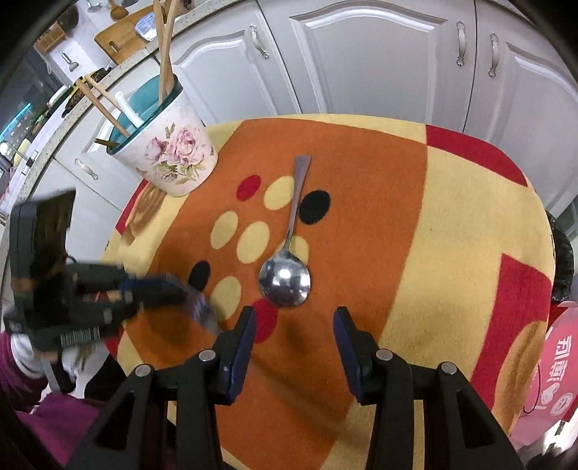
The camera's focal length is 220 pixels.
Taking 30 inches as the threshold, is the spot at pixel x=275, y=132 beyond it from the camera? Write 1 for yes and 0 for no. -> 0
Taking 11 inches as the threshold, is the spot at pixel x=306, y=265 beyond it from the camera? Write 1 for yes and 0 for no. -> 0
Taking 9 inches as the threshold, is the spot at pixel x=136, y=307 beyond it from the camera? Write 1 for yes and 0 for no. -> 0
